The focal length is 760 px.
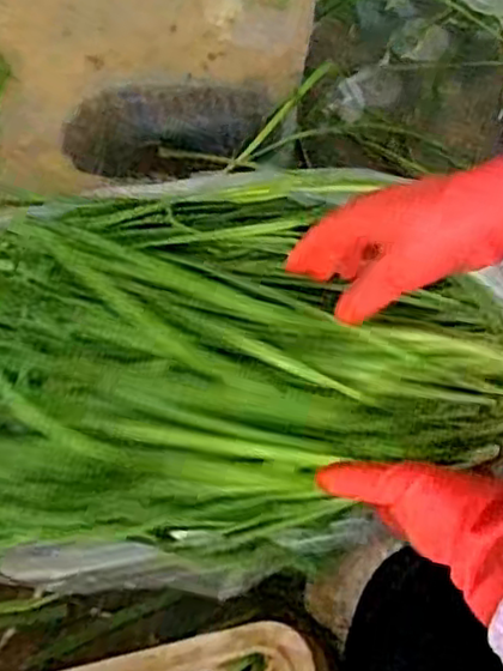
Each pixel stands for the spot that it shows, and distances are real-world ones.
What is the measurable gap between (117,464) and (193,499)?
54mm

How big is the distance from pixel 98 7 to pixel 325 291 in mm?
479

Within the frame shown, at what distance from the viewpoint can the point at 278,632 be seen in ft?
1.853

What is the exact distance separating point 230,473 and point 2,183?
1.318ft

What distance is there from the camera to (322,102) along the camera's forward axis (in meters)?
0.887

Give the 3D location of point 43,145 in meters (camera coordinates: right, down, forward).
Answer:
(-0.204, -0.193, 0.774)

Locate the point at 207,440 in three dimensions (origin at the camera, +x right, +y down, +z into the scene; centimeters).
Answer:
(-2.5, 6.4, 53.7)

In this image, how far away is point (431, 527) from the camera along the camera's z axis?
1.426 ft

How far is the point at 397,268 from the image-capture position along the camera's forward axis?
439mm

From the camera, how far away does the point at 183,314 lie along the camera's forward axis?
1.832 feet

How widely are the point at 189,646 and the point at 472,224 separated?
33.8 centimetres

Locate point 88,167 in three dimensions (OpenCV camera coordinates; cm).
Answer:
(-16.2, -17.4, 78.1)

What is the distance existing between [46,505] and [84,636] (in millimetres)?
241

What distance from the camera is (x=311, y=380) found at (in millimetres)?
533

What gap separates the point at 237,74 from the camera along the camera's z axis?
2.552 ft

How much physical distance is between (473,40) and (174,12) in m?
0.374

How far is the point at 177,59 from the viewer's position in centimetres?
78.1

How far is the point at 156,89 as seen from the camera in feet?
2.600
